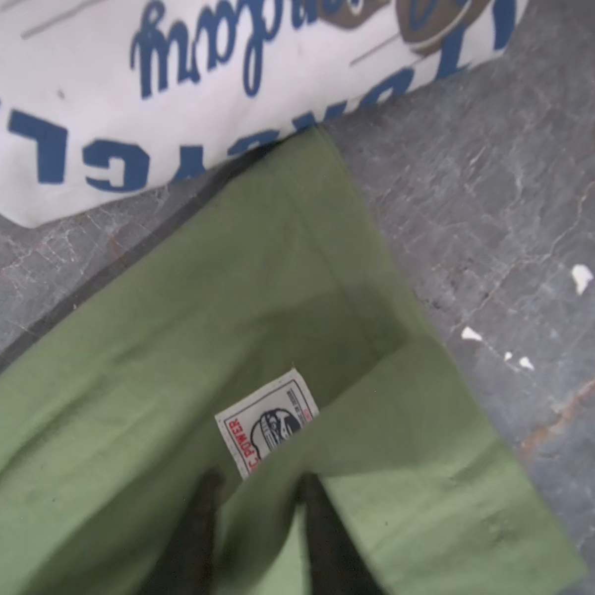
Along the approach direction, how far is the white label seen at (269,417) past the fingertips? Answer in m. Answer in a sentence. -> Looking down the gripper's axis, the fingertips are behind the white label seen at (269,417) by 0.041 metres.
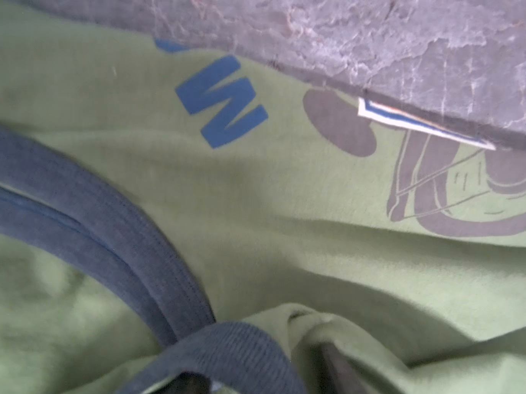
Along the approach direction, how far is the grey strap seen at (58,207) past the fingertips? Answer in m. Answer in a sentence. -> Looking down the gripper's axis, the fingertips are behind the grey strap seen at (58,207) by 0.031 metres.
